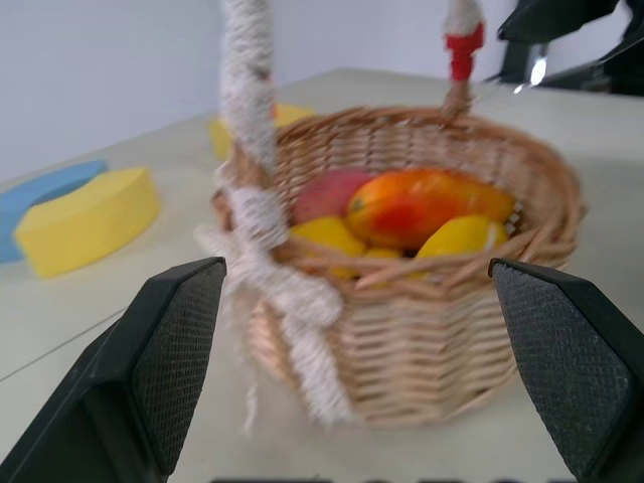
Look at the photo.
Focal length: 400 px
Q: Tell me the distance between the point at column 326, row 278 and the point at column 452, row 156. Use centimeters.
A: 18.6cm
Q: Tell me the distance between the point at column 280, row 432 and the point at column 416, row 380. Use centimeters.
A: 7.6cm
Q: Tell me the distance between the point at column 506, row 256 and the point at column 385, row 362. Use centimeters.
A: 6.5cm
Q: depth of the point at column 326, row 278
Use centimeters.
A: 15.0cm
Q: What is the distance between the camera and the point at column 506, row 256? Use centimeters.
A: 14.8cm
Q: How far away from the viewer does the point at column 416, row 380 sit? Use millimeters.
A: 176mm
